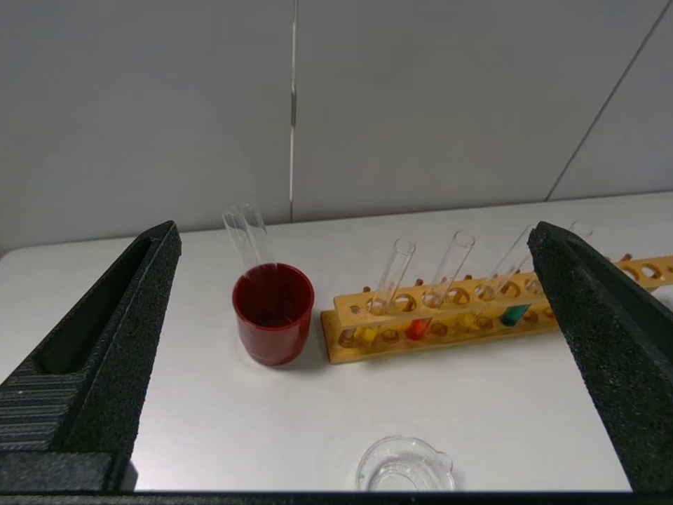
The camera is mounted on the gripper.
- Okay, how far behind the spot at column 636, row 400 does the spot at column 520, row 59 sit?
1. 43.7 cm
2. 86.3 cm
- 1
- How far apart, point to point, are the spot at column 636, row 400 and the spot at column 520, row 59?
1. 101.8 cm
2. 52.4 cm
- 2
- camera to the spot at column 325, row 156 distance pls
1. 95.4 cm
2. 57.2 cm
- 2
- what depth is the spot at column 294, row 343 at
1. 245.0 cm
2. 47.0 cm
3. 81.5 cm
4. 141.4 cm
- 2
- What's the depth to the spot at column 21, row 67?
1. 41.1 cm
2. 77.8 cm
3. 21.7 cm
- 1
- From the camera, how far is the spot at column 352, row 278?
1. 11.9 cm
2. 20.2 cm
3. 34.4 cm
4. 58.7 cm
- 4
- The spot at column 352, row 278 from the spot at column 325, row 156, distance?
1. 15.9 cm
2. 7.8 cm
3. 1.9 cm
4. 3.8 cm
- 1
